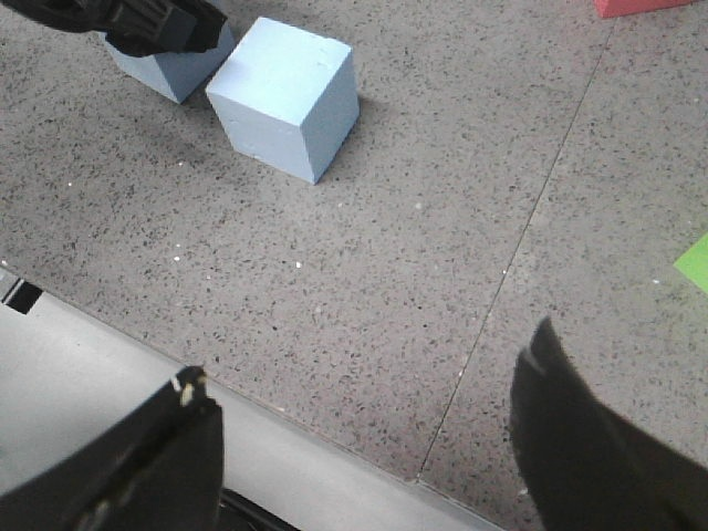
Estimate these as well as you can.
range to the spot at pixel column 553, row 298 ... 29.6 centimetres
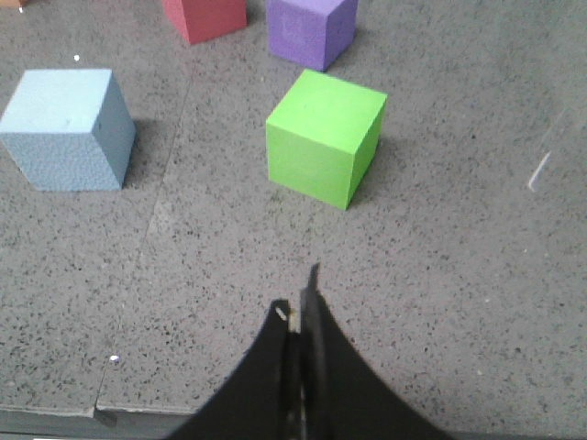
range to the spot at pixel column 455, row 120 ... 37.2 centimetres
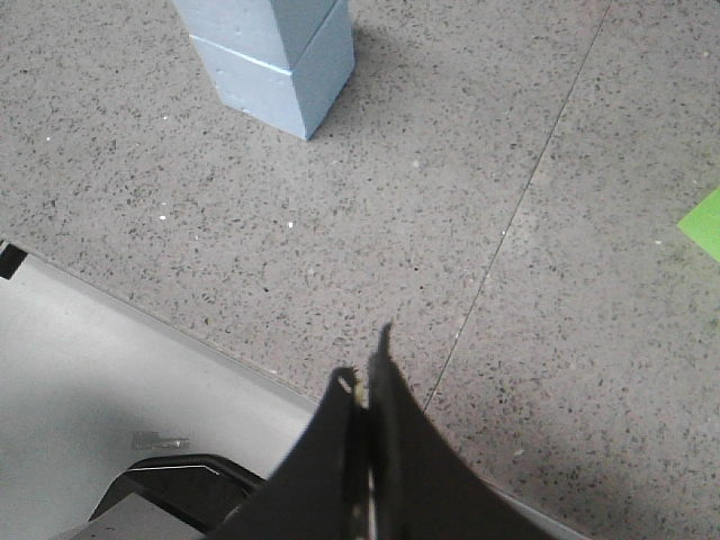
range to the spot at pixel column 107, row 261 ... 31.0 centimetres
